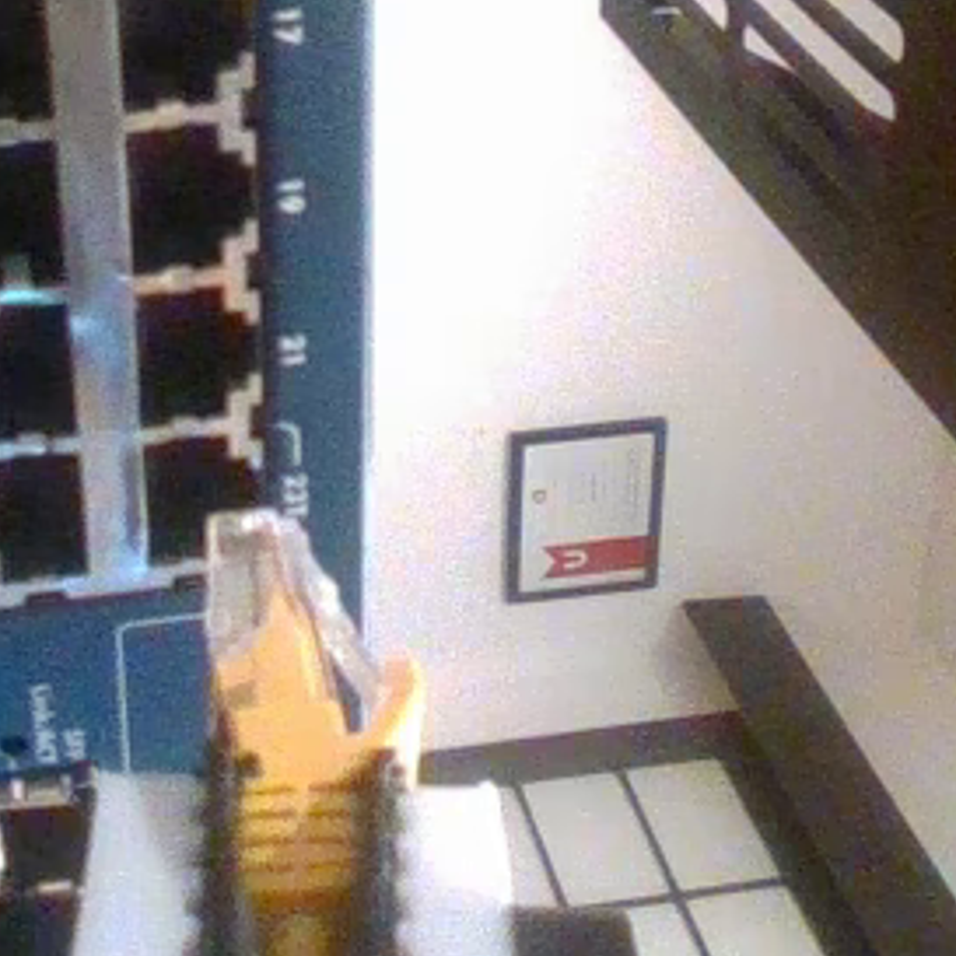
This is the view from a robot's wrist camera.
Is the framed notice's width bigger than 0.1 m?
A: No
B: Yes
B: Yes
Tell me how far into the scene the framed notice sits, measured from the camera.
A: 2.32 m
B: 3.49 m
B: 3.49 m
